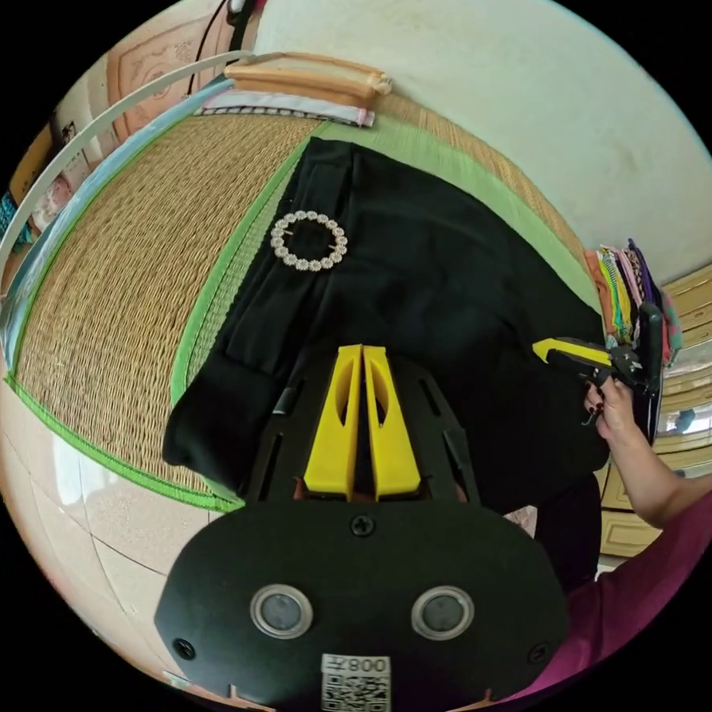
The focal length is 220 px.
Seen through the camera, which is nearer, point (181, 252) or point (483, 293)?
point (181, 252)

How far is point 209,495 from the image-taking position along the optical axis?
0.580 feet

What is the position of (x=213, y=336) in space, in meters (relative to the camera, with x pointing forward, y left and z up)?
(0.215, 0.156, 0.021)

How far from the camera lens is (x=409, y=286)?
0.290 m

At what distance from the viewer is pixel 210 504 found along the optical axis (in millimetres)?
175

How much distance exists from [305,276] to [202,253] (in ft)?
0.470

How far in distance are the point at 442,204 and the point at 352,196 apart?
19.2 centimetres

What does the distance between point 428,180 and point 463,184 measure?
0.616ft

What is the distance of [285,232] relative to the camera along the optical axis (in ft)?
0.814

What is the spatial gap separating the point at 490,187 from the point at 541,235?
285mm

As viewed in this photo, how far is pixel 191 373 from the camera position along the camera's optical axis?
0.198 metres

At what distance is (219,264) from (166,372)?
141 millimetres

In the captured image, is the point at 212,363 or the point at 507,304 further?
the point at 507,304

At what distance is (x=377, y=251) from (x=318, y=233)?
0.081 metres

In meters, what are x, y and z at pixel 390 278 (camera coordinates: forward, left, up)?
(0.282, -0.045, 0.103)

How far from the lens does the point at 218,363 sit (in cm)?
18.8

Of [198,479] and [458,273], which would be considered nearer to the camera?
[198,479]

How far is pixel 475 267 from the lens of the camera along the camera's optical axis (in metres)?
0.343

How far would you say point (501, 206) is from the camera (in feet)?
1.638

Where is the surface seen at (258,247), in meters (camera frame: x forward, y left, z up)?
(0.251, 0.126, 0.139)

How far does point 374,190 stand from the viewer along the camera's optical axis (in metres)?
0.304
